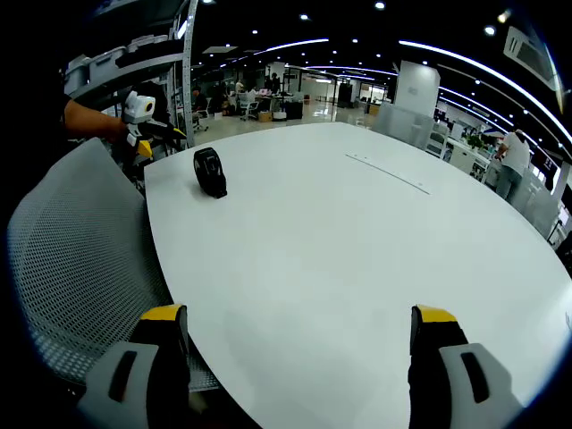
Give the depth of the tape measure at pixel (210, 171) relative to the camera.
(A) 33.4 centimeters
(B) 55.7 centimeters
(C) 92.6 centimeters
(A)
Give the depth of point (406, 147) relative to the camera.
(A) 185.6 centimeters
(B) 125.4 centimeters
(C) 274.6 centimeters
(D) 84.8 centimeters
(D)
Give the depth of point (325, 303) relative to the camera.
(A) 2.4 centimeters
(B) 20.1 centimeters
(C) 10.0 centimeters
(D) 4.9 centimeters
(B)
